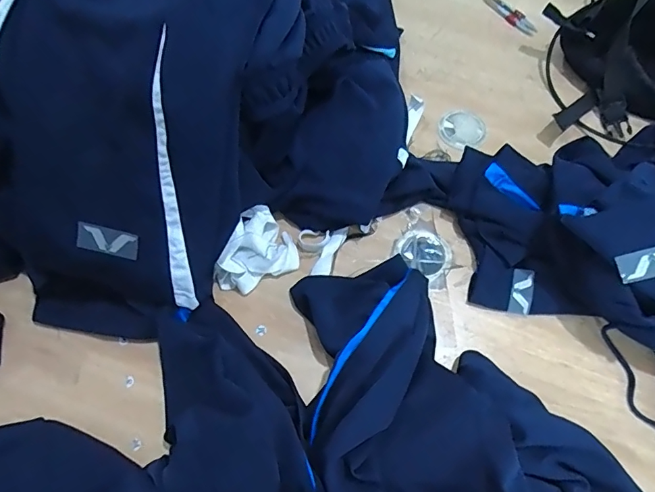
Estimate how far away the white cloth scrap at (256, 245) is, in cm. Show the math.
Edges: (214, 278), (292, 239)
Actual size: about 9.9 cm
Apparent size = sqrt((292 - 214)^2 + (278 - 239)^2) = 87 px
Focal length: about 440 px
Distance from the camera = focal length * actual size / apparent size = 440 * 9.9 / 87 = 50.1 cm
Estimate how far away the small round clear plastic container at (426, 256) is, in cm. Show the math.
Edges: (403, 233), (445, 272)
Actual size: about 6.7 cm
Apparent size = sqrt((445 - 403)^2 + (272 - 233)^2) = 57 px
Distance from the camera = focal length * actual size / apparent size = 440 * 6.7 / 57 = 51.7 cm
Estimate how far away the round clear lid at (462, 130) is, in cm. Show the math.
Edges: (438, 130), (486, 130)
Actual size: about 6.5 cm
Apparent size = 486 - 438 = 48 px
Distance from the camera = focal length * actual size / apparent size = 440 * 6.5 / 48 = 59.6 cm
